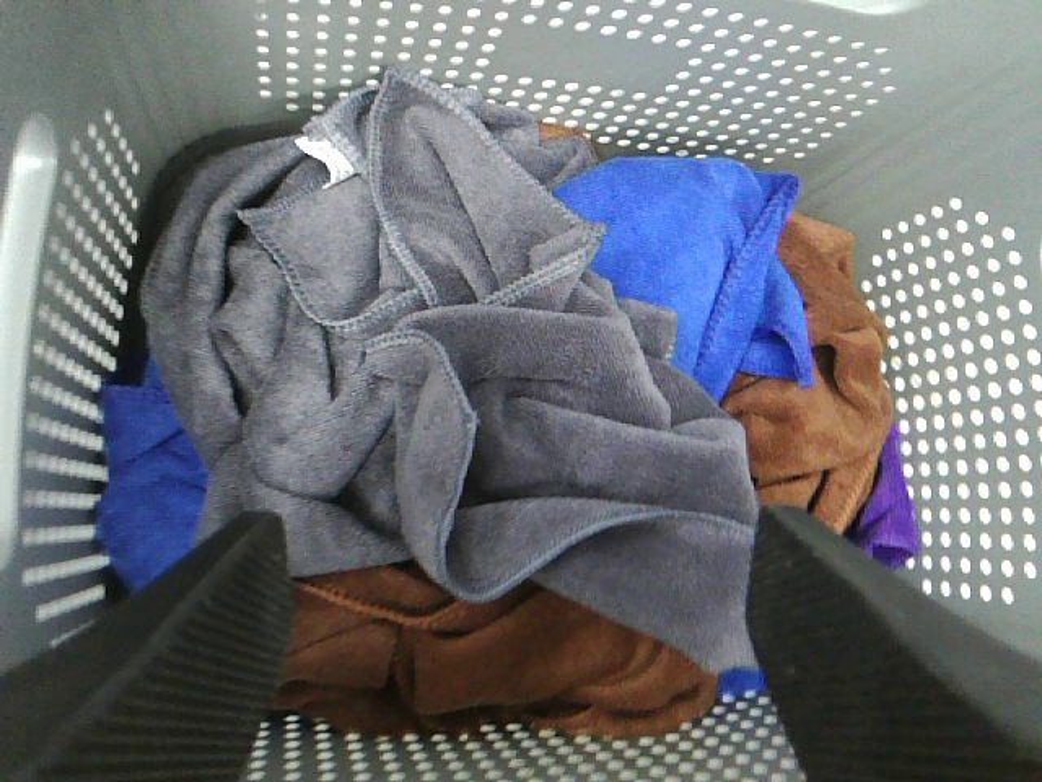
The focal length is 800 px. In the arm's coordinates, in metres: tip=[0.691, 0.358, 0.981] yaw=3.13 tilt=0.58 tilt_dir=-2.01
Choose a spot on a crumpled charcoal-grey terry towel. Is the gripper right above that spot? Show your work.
Crumpled charcoal-grey terry towel: at (489, 377)
Going straight down, the gripper lands at: (376, 515)
Offset right in the picture ≈ 0.040 m
Offset up in the picture ≈ 0.051 m
Picture right, in the arm's axes = (cos(yaw), sin(yaw)) = (cos(3.13), sin(3.13)) = (-1.000, 0.012)
Picture up, in the arm's axes = (-sin(yaw), cos(yaw)) = (-0.012, -1.000)
Move = offset right · picture right + offset up · picture up = 0.040 · (-1.000, 0.012) + 0.051 · (-0.012, -1.000) = (-0.041, -0.051) m
Goal = tip + move = (0.691, 0.358) + (-0.041, -0.051) = (0.650, 0.307) m
Length of the move = √((-0.041)² + (-0.051)²) = 0.065 m
Lined up (within 0.02 m)? 0.065 ≥ 0.02, so no
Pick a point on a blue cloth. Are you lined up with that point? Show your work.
Blue cloth: at (684, 246)
Going straight down, the gripper lands at: (376, 515)
Offset right in the picture ≈ 0.127 m
Offset up in the picture ≈ 0.112 m
Picture right, in the arm's axes = (cos(yaw), sin(yaw)) = (cos(3.13), sin(3.13)) = (-1.000, 0.012)
Picture up, in the arm's axes = (-sin(yaw), cos(yaw)) = (-0.012, -1.000)
Move = offset right · picture right + offset up · picture up = 0.127 · (-1.000, 0.012) + 0.112 · (-0.012, -1.000) = (-0.128, -0.110) m
Goal = tip + move = (0.691, 0.358) + (-0.128, -0.110) = (0.563, 0.248) m
Length of the move = √((-0.128)² + (-0.110)²) = 0.169 m
Lined up (within 0.02 m)? 0.169 ≥ 0.02, so no
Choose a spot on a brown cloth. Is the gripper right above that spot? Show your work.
Brown cloth: at (814, 408)
Going straight down, the gripper lands at: (376, 515)
Offset right in the picture ≈ 0.180 m
Offset up in the picture ≈ 0.045 m
Picture right, in the arm's axes = (cos(yaw), sin(yaw)) = (cos(3.13), sin(3.13)) = (-1.000, 0.012)
Picture up, in the arm's axes = (-sin(yaw), cos(yaw)) = (-0.012, -1.000)
Move = offset right · picture right + offset up · picture up = 0.180 · (-1.000, 0.012) + 0.045 · (-0.012, -1.000) = (-0.181, -0.043) m
Goal = tip + move = (0.691, 0.358) + (-0.181, -0.043) = (0.510, 0.315) m
Length of the move = √((-0.181)² + (-0.043)²) = 0.186 m
Lined up (within 0.02 m)? 0.186 ≥ 0.02, so no
